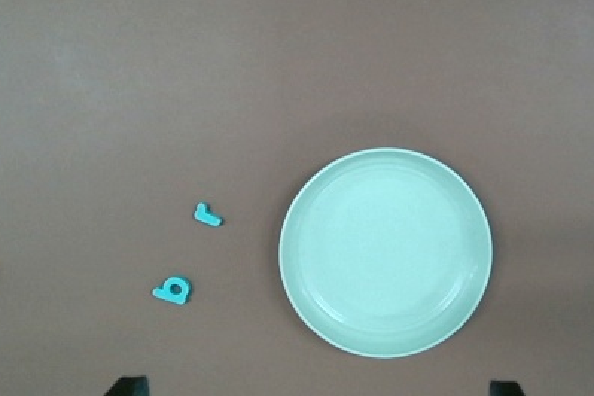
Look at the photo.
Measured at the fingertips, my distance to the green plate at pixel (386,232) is 0.39 meters.
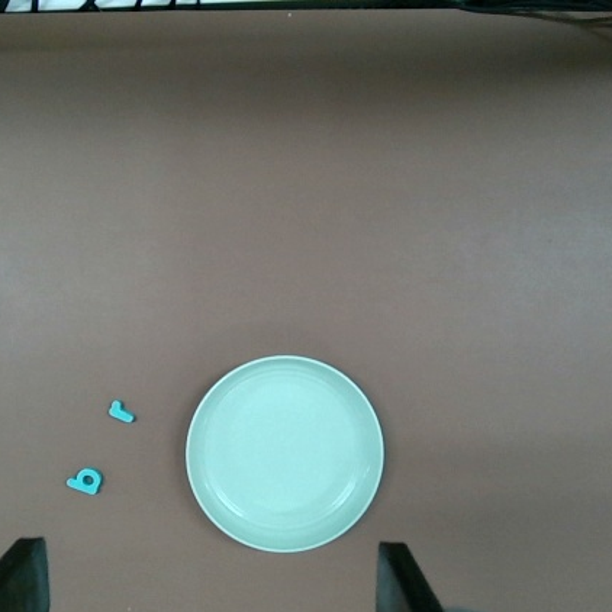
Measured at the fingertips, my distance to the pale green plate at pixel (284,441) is 0.42 meters.
